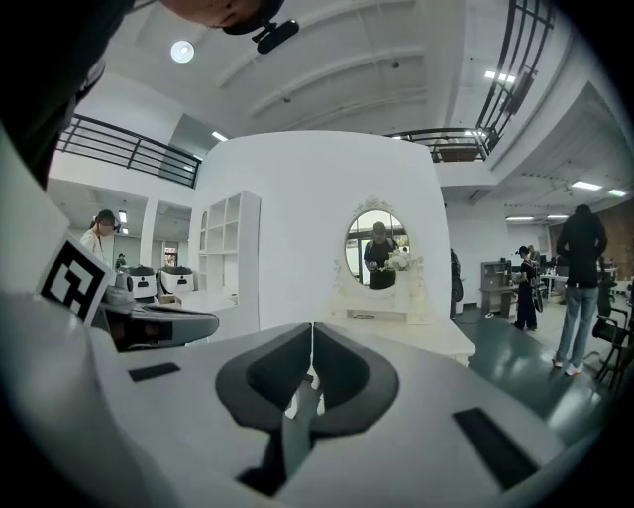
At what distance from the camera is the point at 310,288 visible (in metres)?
1.143

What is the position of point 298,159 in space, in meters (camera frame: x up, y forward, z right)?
(0.894, 1.290, -0.149)

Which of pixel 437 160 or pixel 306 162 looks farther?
pixel 437 160

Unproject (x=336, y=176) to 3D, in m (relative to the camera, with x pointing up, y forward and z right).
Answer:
(0.602, 1.093, 0.173)

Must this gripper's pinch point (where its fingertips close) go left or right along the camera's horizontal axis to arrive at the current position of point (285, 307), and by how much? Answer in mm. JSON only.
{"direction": "left", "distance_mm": 241}

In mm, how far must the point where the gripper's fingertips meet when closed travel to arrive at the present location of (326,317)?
944

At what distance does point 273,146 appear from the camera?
1.486 meters

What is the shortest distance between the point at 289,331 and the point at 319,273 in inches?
40.66

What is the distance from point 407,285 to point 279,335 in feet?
2.890

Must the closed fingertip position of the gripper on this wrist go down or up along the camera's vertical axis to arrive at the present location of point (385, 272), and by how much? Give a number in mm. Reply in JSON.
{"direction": "down", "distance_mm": 75}

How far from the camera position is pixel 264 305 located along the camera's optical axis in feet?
4.461

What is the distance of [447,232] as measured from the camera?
29.10 inches

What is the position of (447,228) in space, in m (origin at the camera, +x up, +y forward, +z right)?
(0.148, 0.741, 0.825)

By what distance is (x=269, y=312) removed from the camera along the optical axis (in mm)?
1323

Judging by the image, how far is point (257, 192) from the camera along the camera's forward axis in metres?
1.539

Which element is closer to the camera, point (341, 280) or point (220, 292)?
point (341, 280)

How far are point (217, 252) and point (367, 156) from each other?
5.733 ft

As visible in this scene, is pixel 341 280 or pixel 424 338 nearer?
pixel 424 338

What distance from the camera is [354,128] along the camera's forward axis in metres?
3.696

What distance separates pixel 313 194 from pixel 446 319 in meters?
1.288

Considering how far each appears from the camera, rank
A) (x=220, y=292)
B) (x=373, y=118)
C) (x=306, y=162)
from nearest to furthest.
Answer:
(x=306, y=162)
(x=220, y=292)
(x=373, y=118)

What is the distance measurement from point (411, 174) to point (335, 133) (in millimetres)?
768

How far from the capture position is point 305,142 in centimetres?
127.0

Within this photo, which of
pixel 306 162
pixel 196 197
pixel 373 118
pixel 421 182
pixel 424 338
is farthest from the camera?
pixel 373 118

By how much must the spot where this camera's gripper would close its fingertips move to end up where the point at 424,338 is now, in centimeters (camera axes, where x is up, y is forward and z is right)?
(-36.2, 45.8, 53.8)

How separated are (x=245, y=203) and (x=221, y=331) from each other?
119.9 centimetres

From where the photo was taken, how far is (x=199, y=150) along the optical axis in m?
3.352
